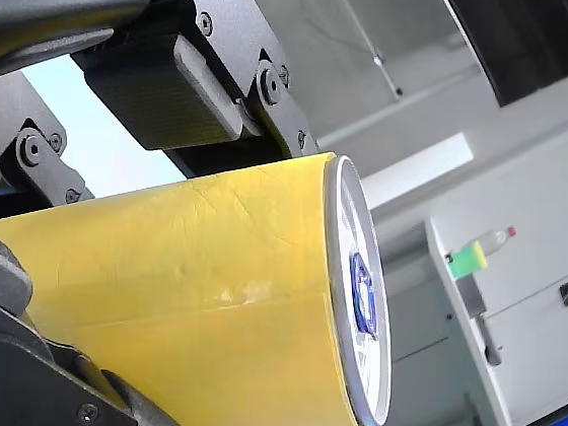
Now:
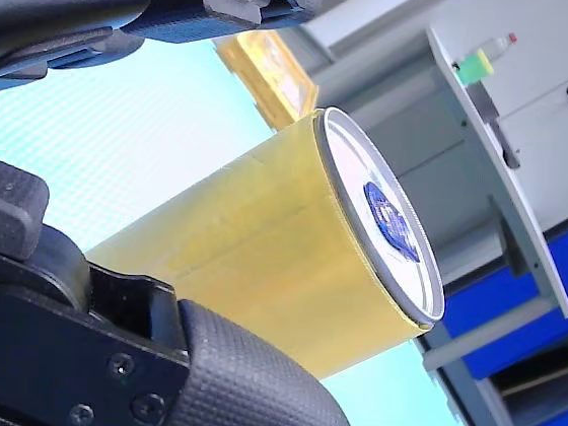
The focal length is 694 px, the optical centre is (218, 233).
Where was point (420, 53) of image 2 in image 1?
[414, 245]
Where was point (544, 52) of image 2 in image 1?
[542, 248]
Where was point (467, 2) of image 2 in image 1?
[470, 194]
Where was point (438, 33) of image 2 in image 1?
[436, 224]
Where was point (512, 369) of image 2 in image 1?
out of view
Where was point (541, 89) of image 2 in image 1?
[533, 287]
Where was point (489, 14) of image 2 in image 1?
[491, 207]
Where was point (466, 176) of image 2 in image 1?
[444, 373]
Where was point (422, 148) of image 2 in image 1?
[404, 342]
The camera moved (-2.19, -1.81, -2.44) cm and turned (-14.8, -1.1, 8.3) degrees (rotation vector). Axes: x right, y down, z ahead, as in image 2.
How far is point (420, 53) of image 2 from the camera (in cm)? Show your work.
In image 1: (414, 245)
Lens distortion: too large to triangulate
Depth ≈ 232.2 cm
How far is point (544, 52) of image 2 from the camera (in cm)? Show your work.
In image 1: (542, 248)
Lens distortion: too large to triangulate
Depth ≈ 213.7 cm
